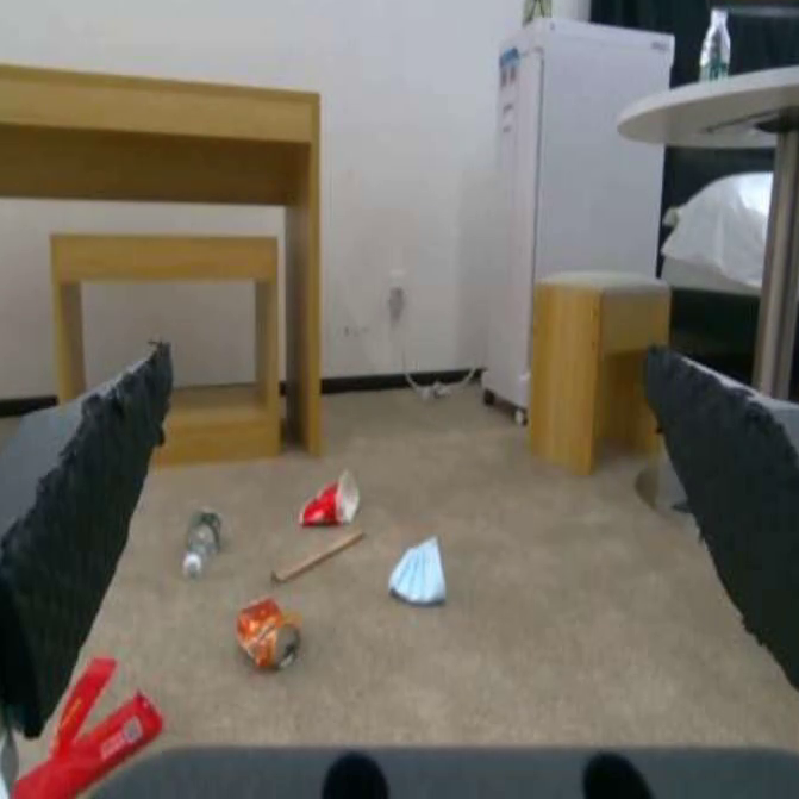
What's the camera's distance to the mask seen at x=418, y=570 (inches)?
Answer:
39.3
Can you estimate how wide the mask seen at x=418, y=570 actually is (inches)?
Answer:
3.7
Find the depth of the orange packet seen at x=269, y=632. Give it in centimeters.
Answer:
83.8
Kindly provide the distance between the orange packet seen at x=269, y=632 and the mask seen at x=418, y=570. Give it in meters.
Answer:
0.284
